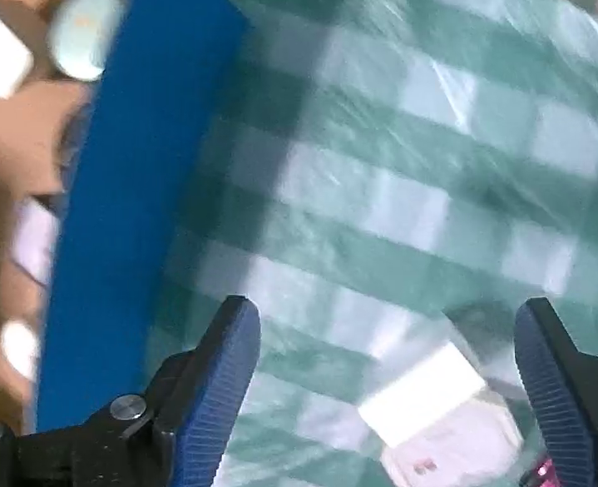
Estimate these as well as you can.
(1) Between point [432, 242] and the checked cloth located at [575, 157], how far is it (centimetres)?
Solution: 8 cm
(2) Based on this photo, what's the distance between the white adapter located at [426, 394] and point [86, 159] (centimetres)?
Solution: 15 cm
(3) Is the white adapter located at [426, 394] more in the foreground than point [86, 159]? Return a boolean.
Solution: false
(4) Along the viewing direction, how far away is point [348, 111] (centimetres)?
Solution: 23 cm
(5) Next, the distance between point [348, 111] and point [487, 461]. In centimetres, please.
Solution: 18 cm
(6) What distance separates the checked cloth located at [575, 157] from the camera (centimetres)?
Solution: 21 cm
